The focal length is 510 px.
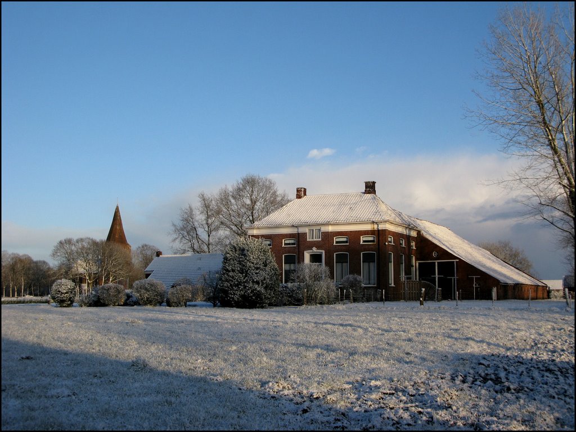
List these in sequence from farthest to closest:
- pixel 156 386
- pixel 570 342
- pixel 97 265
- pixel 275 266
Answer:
pixel 97 265 > pixel 275 266 > pixel 570 342 > pixel 156 386

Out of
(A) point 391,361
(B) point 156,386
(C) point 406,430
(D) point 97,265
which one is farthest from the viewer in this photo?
(D) point 97,265

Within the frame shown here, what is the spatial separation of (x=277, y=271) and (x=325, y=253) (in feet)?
42.7

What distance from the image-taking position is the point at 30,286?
830 centimetres

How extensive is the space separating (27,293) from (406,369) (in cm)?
700

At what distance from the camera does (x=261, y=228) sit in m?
45.3

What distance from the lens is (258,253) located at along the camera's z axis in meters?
29.2

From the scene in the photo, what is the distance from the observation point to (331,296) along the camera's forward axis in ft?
98.9

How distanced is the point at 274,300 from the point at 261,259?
8.27ft

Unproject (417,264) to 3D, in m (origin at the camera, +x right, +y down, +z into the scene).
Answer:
(11.67, 4.40, 45.66)

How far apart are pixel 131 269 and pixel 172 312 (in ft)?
158

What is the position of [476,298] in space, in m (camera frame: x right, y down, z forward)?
(14.87, 6.47, 39.97)

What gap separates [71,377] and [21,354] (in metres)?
0.83

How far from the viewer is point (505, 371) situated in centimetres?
973

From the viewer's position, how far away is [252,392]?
808cm

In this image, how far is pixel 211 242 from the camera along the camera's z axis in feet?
211

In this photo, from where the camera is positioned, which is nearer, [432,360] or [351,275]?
[432,360]

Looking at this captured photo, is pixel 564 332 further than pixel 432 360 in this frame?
Yes

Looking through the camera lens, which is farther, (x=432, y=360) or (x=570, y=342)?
(x=570, y=342)

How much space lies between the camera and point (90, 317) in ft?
55.6

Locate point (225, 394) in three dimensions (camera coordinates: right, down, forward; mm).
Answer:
(-968, 2785, 7898)

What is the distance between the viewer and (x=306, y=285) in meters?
29.6

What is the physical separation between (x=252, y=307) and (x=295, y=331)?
14.0 m
